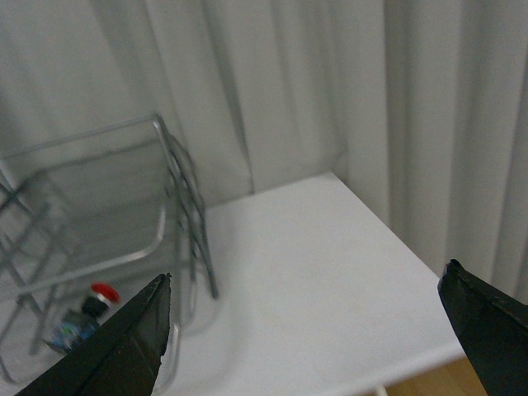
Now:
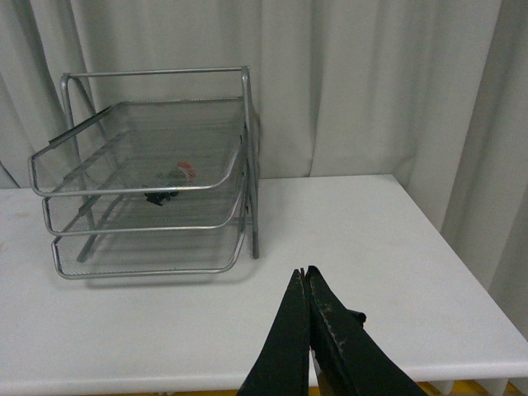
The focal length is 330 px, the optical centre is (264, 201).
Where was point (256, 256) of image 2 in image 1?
[215, 296]
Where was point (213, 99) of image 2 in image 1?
[135, 146]
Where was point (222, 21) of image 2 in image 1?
[122, 69]
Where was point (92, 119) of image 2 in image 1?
[9, 202]
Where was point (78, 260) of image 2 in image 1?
[30, 352]
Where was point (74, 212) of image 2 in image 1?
[11, 309]
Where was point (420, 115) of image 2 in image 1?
[341, 113]
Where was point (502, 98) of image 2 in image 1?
[409, 81]
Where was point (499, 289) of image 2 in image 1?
[452, 250]
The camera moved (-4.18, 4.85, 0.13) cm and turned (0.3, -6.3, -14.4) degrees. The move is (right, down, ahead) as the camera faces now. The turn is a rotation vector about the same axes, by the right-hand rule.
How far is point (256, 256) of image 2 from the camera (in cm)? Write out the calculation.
Match in image 1: (215, 296)
Lens distortion: small
Corrected for the turn = (215, 296) rotated by (-0.3, 6.3, 14.4) degrees = (229, 286)
Disparity in y = 286 − 256 = 30 px
Pixels from centre = 286 − 201 = 85 px
Depth = (focal length × move down − pixels from centre × move ahead) ÷ disparity = (330 × 4.85 − 85 × 0.13) ÷ 30 = (1600.5 − 11.05) ÷ 30 = 1589.45 ÷ 30 = 53.0 cm
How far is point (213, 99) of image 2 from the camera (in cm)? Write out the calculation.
Match in image 1: (135, 146)
Lens distortion: small
Corrected for the turn = (135, 146) rotated by (-0.3, 6.3, 14.4) degrees = (192, 125)
Disparity in y = 125 − 99 = 26 px
Pixels from centre = 125 − 201 = -76 px
Depth = (focal length × move down − pixels from centre × move ahead) ÷ disparity = (330 × 4.85 − (-76) × 0.13) ÷ 26 = (1600.5 − (-9.88)) ÷ 26 = 1610.38 ÷ 26 = 61.9 cm
